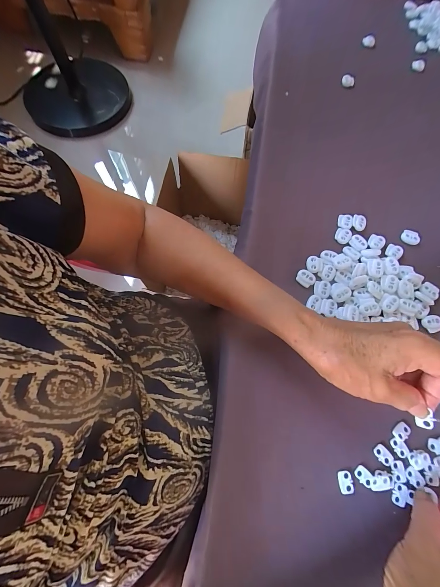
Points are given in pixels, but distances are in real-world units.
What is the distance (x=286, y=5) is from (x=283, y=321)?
0.696 m

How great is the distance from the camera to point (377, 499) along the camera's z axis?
0.792 ft

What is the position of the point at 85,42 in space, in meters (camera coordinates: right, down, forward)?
(-0.610, -1.143, 1.176)

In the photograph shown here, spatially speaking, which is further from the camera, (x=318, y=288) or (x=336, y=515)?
(x=318, y=288)

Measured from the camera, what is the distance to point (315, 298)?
305 millimetres

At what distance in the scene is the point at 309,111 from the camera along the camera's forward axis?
59.9 centimetres

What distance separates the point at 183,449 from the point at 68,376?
0.147 metres

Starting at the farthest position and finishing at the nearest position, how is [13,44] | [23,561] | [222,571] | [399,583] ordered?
[13,44] > [222,571] > [399,583] > [23,561]

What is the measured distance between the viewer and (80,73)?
3.791 feet

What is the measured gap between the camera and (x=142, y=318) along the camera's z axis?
0.302m

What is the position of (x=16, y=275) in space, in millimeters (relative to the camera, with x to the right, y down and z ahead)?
(-124, -11, 158)

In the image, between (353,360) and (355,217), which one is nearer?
(353,360)

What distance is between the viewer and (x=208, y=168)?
69.3cm

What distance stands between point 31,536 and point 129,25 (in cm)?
160.5

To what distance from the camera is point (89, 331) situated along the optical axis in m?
0.187

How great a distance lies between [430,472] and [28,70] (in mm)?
1788

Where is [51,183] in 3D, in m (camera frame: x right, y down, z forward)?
(-0.118, -0.077, 0.181)

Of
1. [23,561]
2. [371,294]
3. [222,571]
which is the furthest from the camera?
[371,294]

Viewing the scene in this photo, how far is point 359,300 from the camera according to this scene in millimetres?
303

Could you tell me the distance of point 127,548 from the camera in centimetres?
22.0

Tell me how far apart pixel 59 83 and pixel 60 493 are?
143.0 cm

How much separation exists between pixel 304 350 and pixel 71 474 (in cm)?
18.6

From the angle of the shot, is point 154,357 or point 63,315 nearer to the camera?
point 63,315
